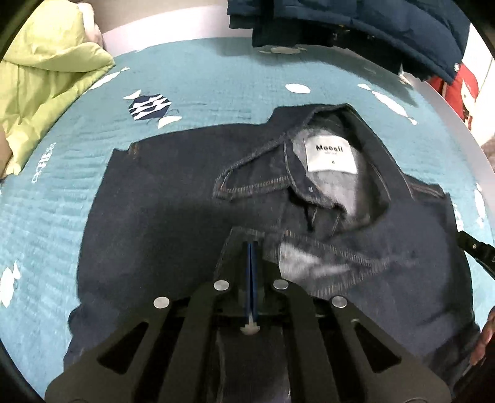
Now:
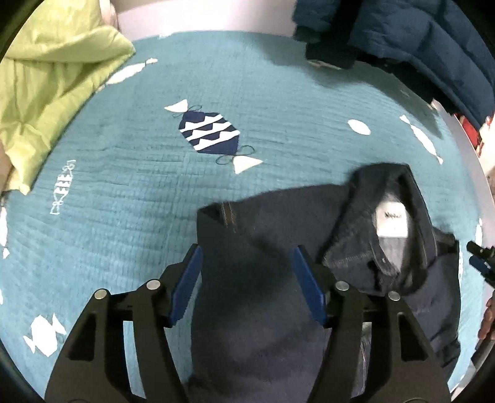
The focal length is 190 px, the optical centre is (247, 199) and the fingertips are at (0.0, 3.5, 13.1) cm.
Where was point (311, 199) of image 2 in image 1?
[214, 134]
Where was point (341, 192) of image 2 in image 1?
[253, 129]
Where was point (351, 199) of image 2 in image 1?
[262, 131]
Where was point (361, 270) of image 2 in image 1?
[279, 203]
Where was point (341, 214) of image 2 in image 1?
[248, 145]
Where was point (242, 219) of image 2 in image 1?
[143, 151]
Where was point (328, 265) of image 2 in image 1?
[223, 190]
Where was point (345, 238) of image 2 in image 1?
[249, 165]
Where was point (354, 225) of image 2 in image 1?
[261, 151]
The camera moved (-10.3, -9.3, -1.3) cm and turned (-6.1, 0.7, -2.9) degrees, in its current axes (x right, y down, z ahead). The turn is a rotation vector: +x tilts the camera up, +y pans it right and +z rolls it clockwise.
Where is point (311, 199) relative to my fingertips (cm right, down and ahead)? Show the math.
Same point in image 1: (214, 134)
Lens distortion: small
With the camera's turn undone = (214, 134) rotated by (6.1, -0.7, 2.9) degrees = (214, 109)
Parallax in x = 214 - 311 = -97 px
Pixels from centre = 214 - 247 = -33 px
Depth = (focal length * move right - pixels from centre * move ahead) / parallax = (190 * (-10.3) - (-33) * (-1.3)) / (-97) = (-1957 - 42.9) / (-97) = -1999.9 / (-97) = 20.6 cm
Right of the camera ~ 7.1 cm
Down from the camera ~ 0.0 cm
From the fingertips = (right, down, depth) - fingertips = (7.1, 0.0, 20.6) - (0.0, 3.5, 13.1) = (7.1, -3.5, 7.5) cm
Is that point where the fingertips would close? no
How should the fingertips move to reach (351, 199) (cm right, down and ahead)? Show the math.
Same point in image 1: (262, 131)
Lens distortion: noticeable, but triangulation still works here
With the camera's turn undone = (262, 131) rotated by (6.1, -0.7, 2.9) degrees = (264, 108)
Parallax in y = 108 - 199 = -91 px
Pixels from centre = 108 - 199 = -91 px
Depth = (focal length * move down - pixels from centre * move ahead) / parallax = (190 * (-9.3) - (-91) * (-1.3)) / (-91) = (-1767 - 118.3) / (-91) = -1885.3 / (-91) = 20.7 cm
Right of the camera ~ 12.6 cm
Down from the camera ~ 0.0 cm
From the fingertips = (right, down, depth) - fingertips = (12.6, 0.0, 20.7) - (0.0, 3.5, 13.1) = (12.6, -3.5, 7.6) cm
Is that point where the fingertips would close? no
